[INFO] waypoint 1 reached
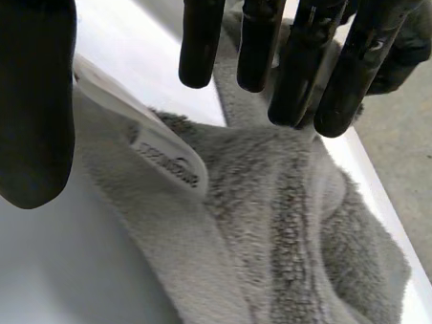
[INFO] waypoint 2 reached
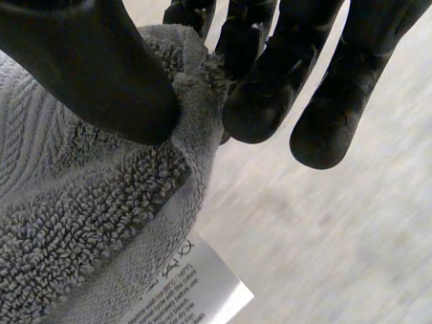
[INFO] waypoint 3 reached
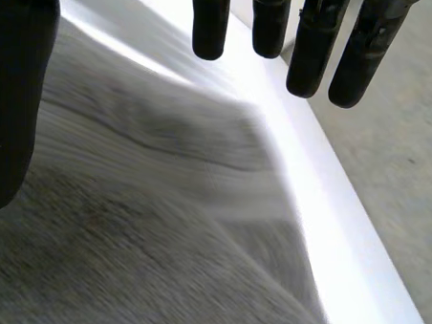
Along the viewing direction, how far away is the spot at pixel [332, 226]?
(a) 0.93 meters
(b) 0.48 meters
(b)
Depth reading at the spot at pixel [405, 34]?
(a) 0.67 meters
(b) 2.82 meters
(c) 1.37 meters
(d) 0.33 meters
(a)
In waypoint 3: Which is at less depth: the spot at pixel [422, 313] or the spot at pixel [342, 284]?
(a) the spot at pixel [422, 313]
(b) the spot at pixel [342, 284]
(b)
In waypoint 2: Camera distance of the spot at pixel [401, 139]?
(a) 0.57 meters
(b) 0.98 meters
(a)
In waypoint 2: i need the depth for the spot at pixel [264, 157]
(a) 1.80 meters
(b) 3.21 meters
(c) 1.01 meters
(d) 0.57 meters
(d)
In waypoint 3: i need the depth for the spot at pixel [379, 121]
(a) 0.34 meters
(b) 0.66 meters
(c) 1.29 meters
(b)
